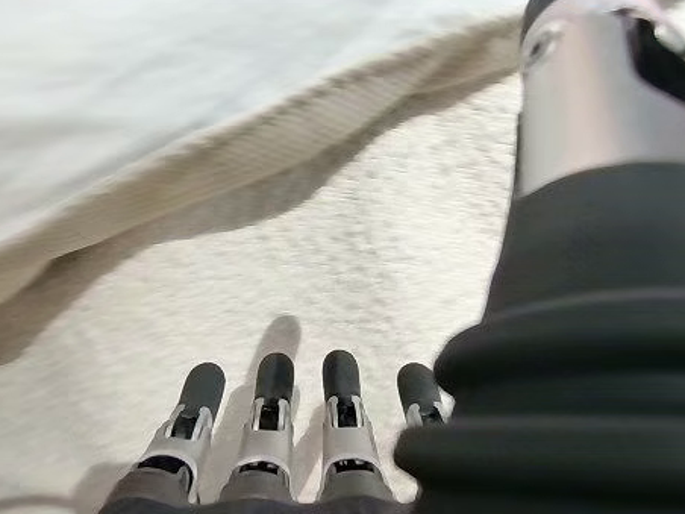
### quick q: the surface at (134, 414) under 9 cm from the cam? (yes/no)
no

### For this image, determine the depth of the surface at (14, 401). Give it in cm. Leave out the unit.
17.9

### If I'm looking through this camera, how far away is the surface at (326, 343) in cm? Leave out the unit.
18.6

### Give me the depth of the surface at (117, 376). Give it in cm. Leave out the unit.
17.9

### At what distance from the camera does the surface at (40, 425) appear in cm? Leave out the unit.
18.0

### please estimate depth for the surface at (158, 367)
Give it in cm. Leave out the unit.
18.1

### Tell me the distance from the viewpoint to the surface at (376, 390). Give it in cm. Leave out the unit.
18.8

